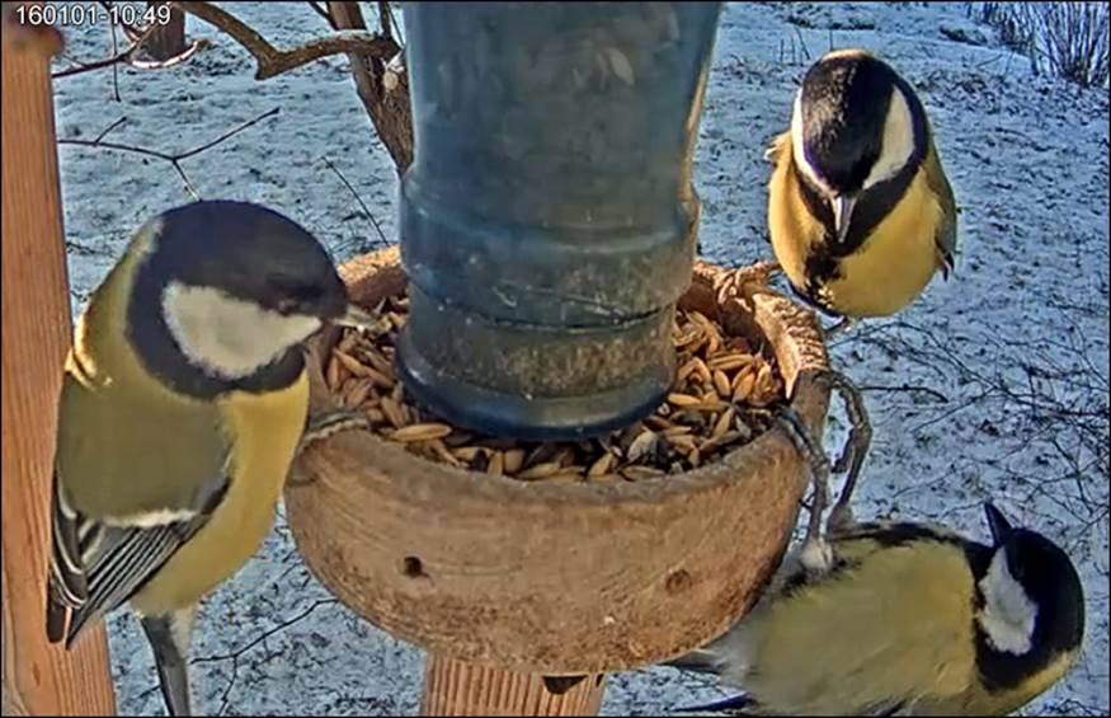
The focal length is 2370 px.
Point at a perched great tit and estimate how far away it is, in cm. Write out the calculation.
Location: (183, 419)
Edge pixels: (69, 644), (252, 206)
Span in pixels = √((252 − 69)² + (644 − 206)²) = 475 px
Actual span ≈ 10.3 cm
Depth = focal length × actual span / span in pixels = 2370 × 10.3 / 475 = 51.4 cm
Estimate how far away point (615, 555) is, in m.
0.489
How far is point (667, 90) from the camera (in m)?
0.483
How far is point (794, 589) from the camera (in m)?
0.591
